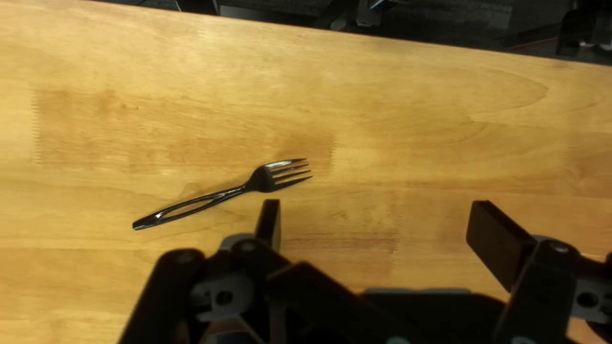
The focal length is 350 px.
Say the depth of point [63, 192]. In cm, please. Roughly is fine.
Point [63, 192] appears at a camera distance of 32 centimeters.
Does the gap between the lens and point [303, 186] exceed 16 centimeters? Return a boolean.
True
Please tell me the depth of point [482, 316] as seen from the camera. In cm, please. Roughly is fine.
In camera coordinates, point [482, 316] has a depth of 9 centimeters.
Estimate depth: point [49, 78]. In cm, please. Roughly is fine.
The distance from the camera to point [49, 78] is 30 centimeters.
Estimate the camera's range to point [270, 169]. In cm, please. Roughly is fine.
The range from the camera to point [270, 169] is 34 centimeters.
